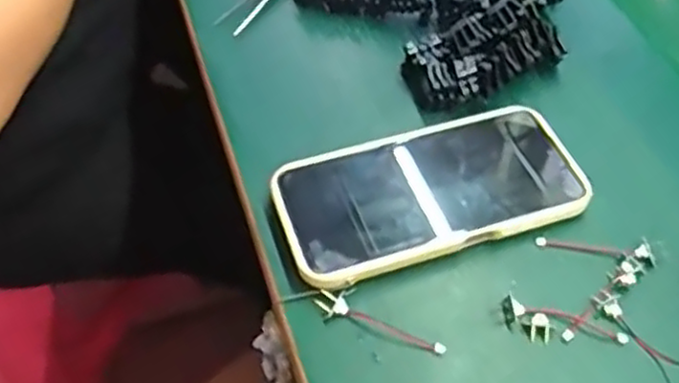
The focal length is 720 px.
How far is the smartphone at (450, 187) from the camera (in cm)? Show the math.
Opposite edges: (285, 238), (567, 148)
Physical span parallel to the image plane: about 16.8 cm
Span in the image = sqrt((567 - 285)^2 + (238 - 148)^2) = 296 px
Depth = focal length * physical span / span in the image = 720 * 16.8 / 296 = 40.9 cm
